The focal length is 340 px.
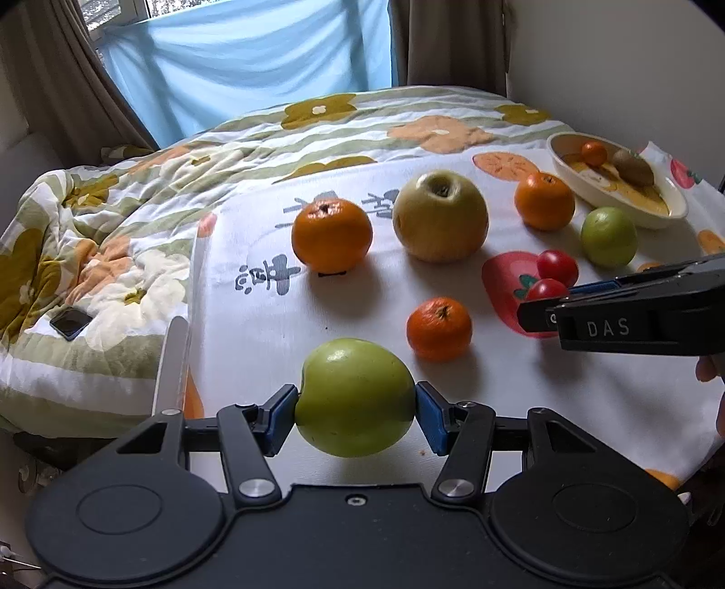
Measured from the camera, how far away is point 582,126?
36.07 inches

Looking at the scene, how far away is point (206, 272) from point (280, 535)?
0.883ft

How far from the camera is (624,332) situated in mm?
84

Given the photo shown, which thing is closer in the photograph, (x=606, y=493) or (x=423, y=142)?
(x=606, y=493)

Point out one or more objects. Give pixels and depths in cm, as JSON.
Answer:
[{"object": "green apple", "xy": [355, 398], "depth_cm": 12.4}]

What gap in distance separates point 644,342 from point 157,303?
0.645m

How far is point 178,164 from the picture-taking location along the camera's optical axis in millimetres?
886

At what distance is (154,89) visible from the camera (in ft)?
3.598

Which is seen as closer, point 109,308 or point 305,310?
point 305,310

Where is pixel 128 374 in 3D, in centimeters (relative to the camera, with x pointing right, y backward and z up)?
(-38.2, -46.6, -9.9)

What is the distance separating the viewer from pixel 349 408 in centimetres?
12.4

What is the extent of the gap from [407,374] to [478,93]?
1.442m

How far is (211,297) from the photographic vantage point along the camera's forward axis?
0.260 m

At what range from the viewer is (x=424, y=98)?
1.028 meters

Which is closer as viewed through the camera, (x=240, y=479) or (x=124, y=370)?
(x=240, y=479)

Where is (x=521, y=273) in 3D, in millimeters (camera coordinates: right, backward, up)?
(130, -243, 32)

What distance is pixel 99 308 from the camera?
56.4cm

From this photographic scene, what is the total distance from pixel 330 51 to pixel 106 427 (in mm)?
1640
